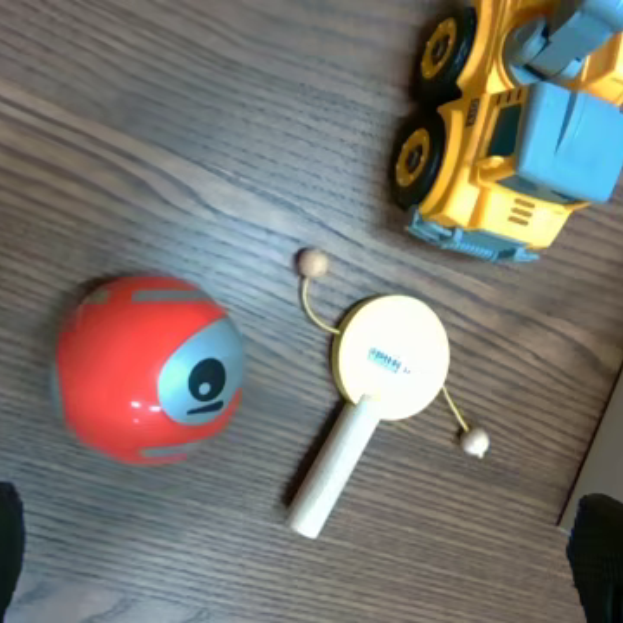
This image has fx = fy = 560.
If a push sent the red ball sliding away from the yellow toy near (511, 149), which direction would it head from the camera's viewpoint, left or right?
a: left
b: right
a
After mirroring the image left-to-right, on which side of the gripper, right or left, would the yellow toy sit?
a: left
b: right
a
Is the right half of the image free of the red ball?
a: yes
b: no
a
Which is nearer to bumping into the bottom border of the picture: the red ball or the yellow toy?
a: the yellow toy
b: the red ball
b
